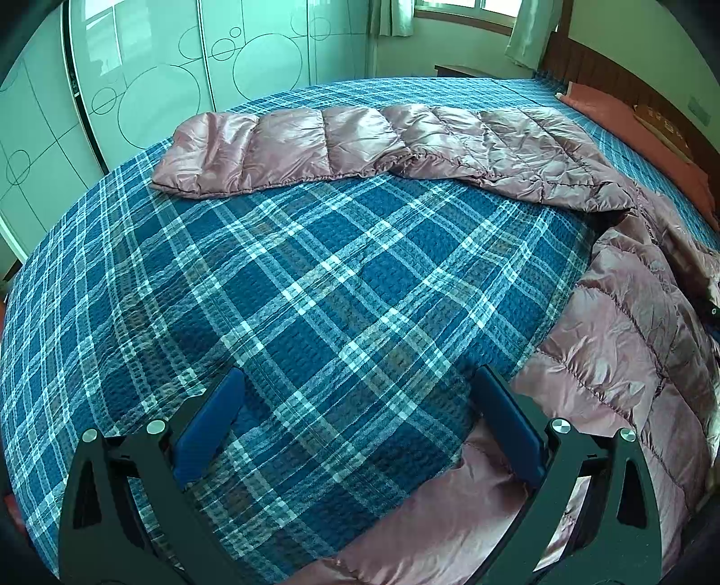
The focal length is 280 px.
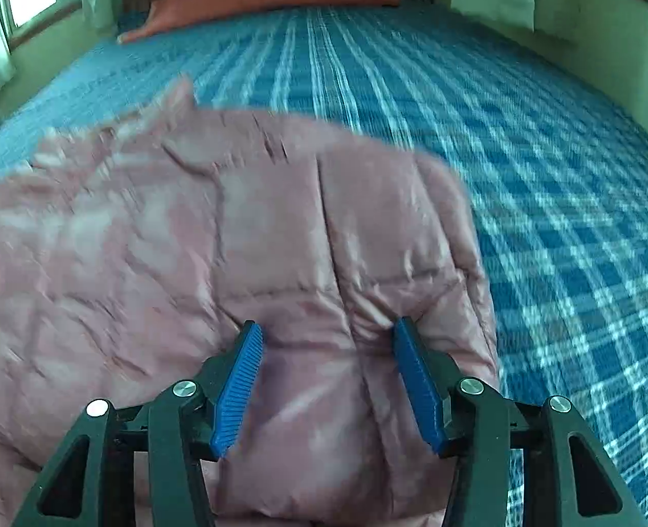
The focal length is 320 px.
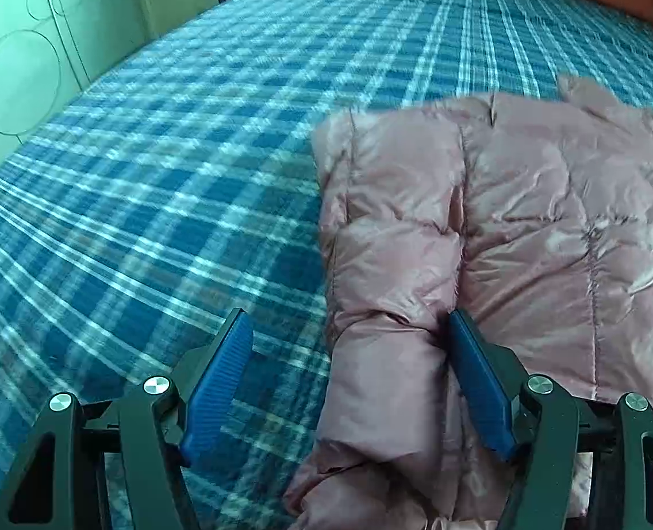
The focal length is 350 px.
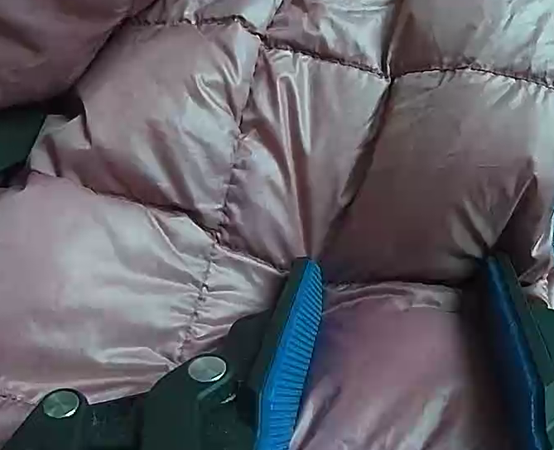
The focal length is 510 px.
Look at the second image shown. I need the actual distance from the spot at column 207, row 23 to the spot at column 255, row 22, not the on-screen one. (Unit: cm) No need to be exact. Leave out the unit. 27
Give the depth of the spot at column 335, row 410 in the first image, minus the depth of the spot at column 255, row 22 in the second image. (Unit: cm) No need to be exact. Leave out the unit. -53
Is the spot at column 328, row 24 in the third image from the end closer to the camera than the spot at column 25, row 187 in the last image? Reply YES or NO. NO
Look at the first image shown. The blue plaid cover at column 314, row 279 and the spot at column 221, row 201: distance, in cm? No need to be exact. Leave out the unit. 9
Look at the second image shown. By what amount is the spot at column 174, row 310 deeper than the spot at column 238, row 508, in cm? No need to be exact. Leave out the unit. 4
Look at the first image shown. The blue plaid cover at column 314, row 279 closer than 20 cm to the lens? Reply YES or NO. YES
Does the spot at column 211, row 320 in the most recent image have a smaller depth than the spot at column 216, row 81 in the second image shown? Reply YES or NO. YES
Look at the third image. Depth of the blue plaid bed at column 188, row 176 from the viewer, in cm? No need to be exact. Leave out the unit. 22
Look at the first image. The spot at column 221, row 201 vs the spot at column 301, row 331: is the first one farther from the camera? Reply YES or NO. YES
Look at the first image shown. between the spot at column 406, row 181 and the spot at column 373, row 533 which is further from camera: spot at column 406, row 181
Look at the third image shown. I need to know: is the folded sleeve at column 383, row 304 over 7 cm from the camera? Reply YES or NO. YES
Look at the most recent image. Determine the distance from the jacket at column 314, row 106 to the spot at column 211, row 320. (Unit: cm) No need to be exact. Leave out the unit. 5
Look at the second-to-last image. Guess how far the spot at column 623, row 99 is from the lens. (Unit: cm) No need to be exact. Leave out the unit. 25
